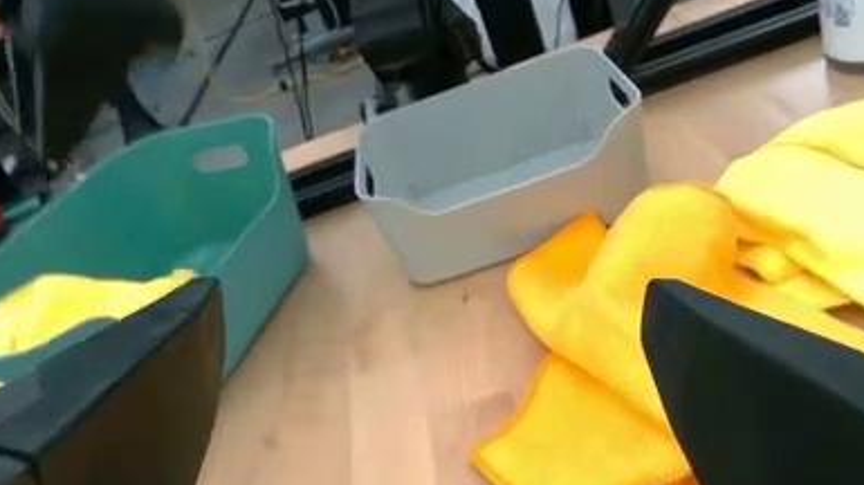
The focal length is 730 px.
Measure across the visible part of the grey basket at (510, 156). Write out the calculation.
True size: about 18.1 cm
Edge pixels: (372, 214), (639, 115)
Size in the image = sqrt((639 - 372)^2 + (214 - 115)^2) = 285 px
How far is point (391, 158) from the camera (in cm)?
59.2
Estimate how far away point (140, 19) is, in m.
0.311
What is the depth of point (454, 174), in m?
0.606
